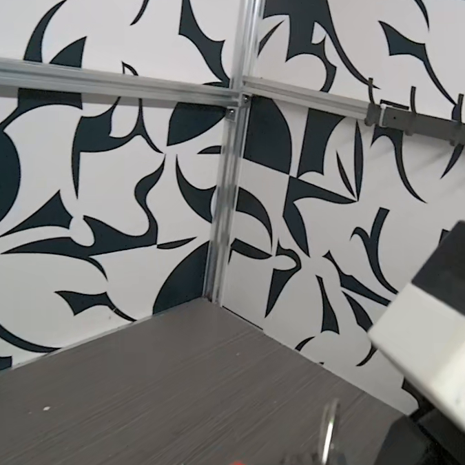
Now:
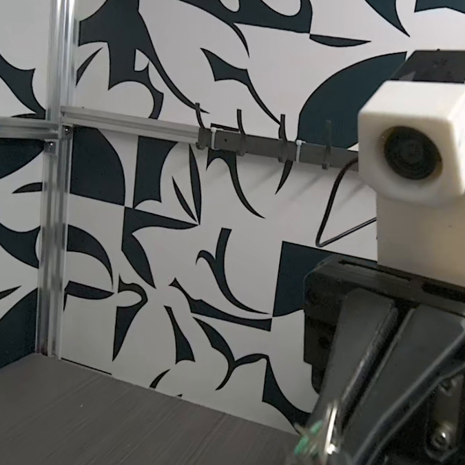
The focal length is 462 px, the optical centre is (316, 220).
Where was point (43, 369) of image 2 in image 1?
[208, 314]
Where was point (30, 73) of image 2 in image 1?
[221, 44]
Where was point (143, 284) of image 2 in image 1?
[299, 252]
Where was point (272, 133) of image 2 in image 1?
[445, 113]
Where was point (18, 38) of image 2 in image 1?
[214, 11]
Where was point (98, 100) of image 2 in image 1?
[276, 71]
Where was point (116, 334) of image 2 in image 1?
[270, 294]
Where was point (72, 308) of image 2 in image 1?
[235, 263]
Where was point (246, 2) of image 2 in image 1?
out of view
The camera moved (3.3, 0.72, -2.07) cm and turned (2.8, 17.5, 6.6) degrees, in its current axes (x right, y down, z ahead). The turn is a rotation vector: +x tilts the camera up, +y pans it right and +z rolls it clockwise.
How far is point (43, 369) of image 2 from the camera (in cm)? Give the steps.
In image 1: (208, 314)
Lens distortion: small, but non-square pixels can throw off triangulation
Estimated depth: about 86.3 cm
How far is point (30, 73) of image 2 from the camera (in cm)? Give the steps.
In image 1: (221, 44)
Lens distortion: small, but non-square pixels can throw off triangulation
Estimated depth: about 83.3 cm
